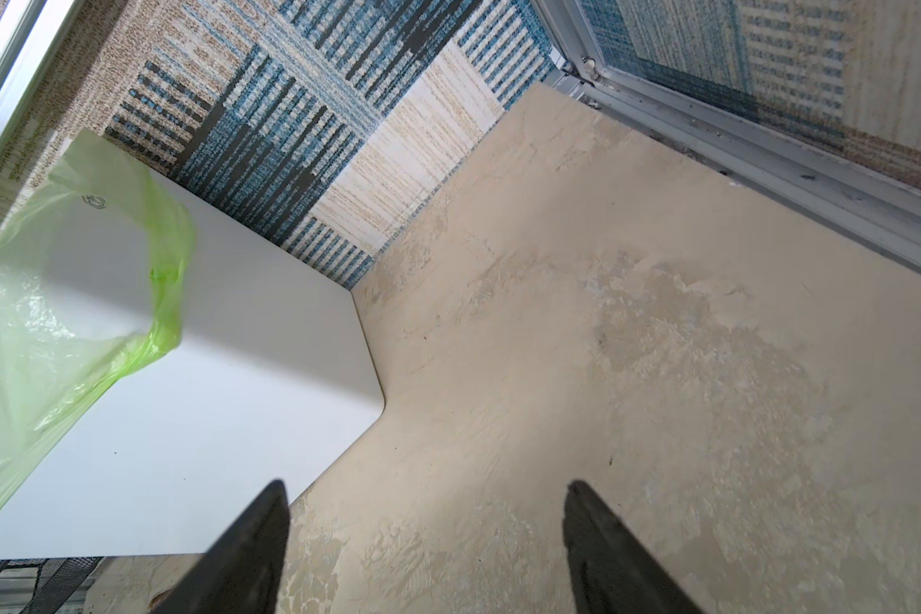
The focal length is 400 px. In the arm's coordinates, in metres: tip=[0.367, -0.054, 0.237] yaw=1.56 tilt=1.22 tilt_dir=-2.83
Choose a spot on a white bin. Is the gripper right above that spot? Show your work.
White bin: pixel (208, 421)
Going straight down, the gripper lands at: (675, 556)
Gap right in the picture ≈ -0.281 m
Gap up in the picture ≈ 0.094 m
Picture right, in the arm's axes = (cos(yaw), sin(yaw)) = (cos(1.56), sin(1.56)) = (0.011, 1.000)
Picture up, in the arm's axes = (-sin(yaw), cos(yaw)) = (-1.000, 0.011)
Move = gap right × picture right + gap up × picture up = -0.281 × (0.011, 1.000) + 0.094 × (-1.000, 0.011) = (-0.097, -0.280) m
New position = tip + move = (0.367, -0.054) + (-0.097, -0.280) = (0.270, -0.334) m
Distance to move = √((-0.097)² + (-0.280)²) = 0.296 m
Lined up (within 0.02 m)? 0.296 ≥ 0.02, so no
